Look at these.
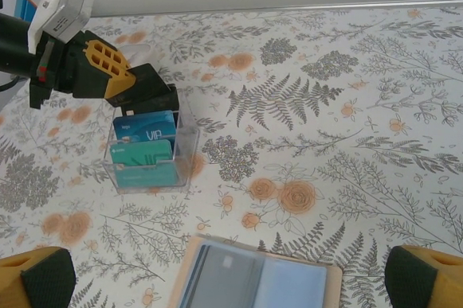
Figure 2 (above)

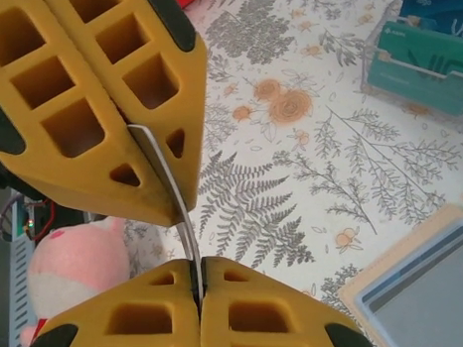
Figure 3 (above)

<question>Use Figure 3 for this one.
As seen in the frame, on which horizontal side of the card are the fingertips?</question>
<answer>left</answer>
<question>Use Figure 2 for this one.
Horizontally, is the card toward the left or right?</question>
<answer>left</answer>
